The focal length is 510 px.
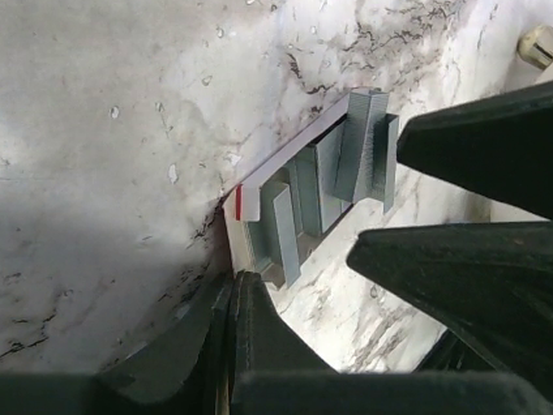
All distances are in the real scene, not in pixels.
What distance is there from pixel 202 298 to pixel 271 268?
0.148ft

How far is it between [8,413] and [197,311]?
0.079m

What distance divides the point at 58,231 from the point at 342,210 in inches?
4.40

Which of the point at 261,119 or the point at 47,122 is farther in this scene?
the point at 261,119

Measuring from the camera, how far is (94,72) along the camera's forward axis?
0.321 ft

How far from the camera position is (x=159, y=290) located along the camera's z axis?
13.1 centimetres

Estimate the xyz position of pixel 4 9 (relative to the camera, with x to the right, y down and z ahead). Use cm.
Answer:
(-4.4, -3.2, 8.1)

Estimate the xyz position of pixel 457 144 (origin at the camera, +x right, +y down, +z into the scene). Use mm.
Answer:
(49, -17, 141)

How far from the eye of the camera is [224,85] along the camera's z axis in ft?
0.423

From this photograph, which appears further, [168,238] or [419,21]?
[419,21]

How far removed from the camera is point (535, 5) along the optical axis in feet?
1.197

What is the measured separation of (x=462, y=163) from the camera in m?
0.145

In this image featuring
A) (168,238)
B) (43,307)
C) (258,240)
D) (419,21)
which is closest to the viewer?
(43,307)

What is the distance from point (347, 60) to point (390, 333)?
19.8 centimetres

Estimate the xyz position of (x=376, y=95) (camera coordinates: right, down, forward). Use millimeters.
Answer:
(32, -36, 168)

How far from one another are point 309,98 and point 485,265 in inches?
3.22

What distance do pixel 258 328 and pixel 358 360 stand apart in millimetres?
204

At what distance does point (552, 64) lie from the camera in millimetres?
341

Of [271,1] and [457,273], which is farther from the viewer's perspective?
[271,1]

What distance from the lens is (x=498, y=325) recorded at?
11.5 centimetres

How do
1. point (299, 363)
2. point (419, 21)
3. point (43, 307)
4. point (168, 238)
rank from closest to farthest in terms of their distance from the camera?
point (299, 363) → point (43, 307) → point (168, 238) → point (419, 21)

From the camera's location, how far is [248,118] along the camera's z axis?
141mm

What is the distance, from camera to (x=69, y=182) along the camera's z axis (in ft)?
0.329
